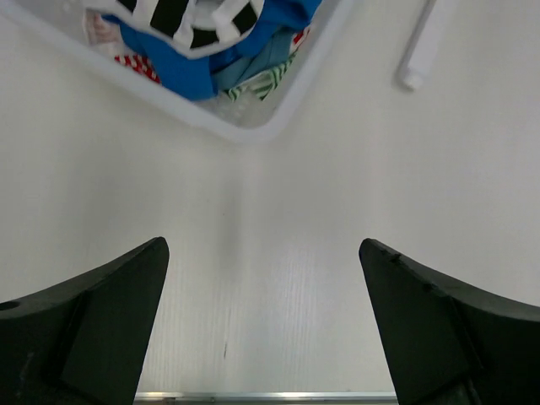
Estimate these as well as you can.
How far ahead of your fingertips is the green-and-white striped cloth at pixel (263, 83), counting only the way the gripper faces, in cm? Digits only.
23.0
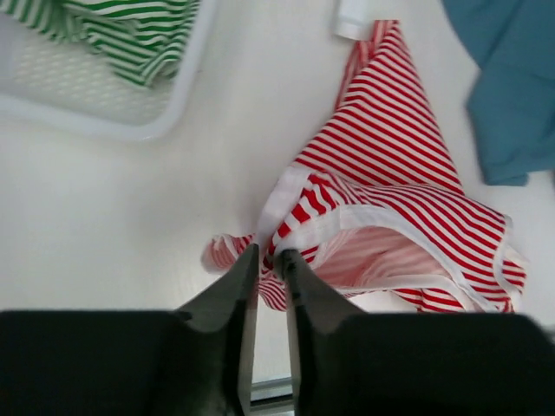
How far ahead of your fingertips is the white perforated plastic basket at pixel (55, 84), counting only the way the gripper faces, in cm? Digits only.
25.6
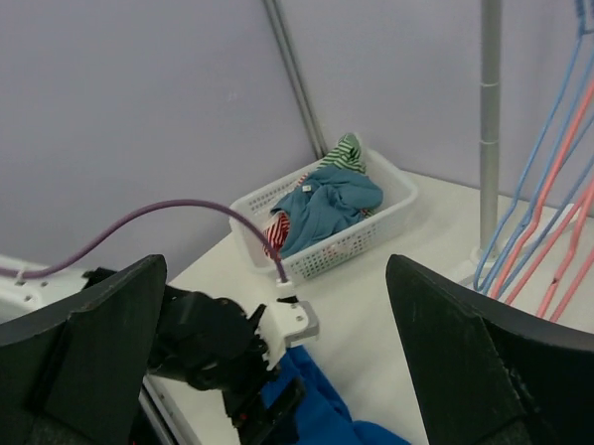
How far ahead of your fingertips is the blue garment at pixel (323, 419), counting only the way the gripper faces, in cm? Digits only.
3.6
